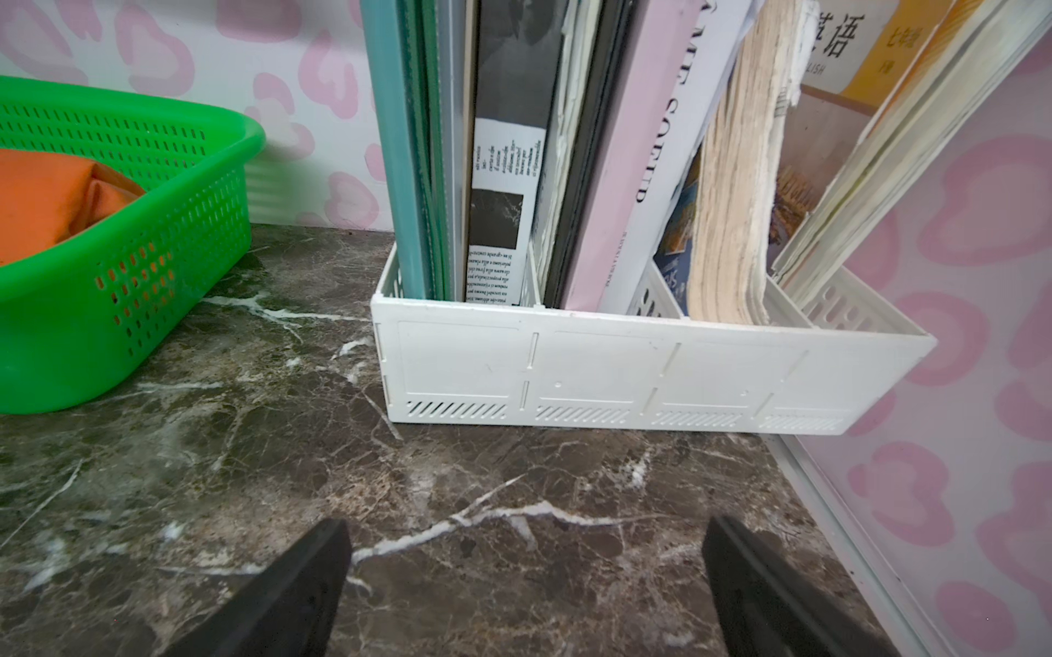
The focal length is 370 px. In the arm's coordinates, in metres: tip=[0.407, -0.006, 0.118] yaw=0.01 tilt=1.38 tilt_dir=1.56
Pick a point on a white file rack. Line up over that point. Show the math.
White file rack: pixel (535, 366)
Where the gripper would land: below the picture
Error right in the picture ≈ 0.010 m
Error up in the picture ≈ 0.111 m
Picture right, in the arm's axes = (cos(yaw), sin(yaw)) = (cos(0.01), sin(0.01)) = (1.000, 0.010)
Picture up, in the arm's axes = (-sin(yaw), cos(yaw)) = (-0.010, 1.000)
Move = error right × picture right + error up × picture up = 0.010 × (1.000, 0.010) + 0.111 × (-0.010, 1.000) = (0.009, 0.111) m
Target = tip + move = (0.407, -0.006) + (0.009, 0.111) = (0.416, 0.105) m
Length of the move = √(0.009² + 0.111²) = 0.111 m
Lined up already (within 0.02 m)? 0.111 ≥ 0.02, so no
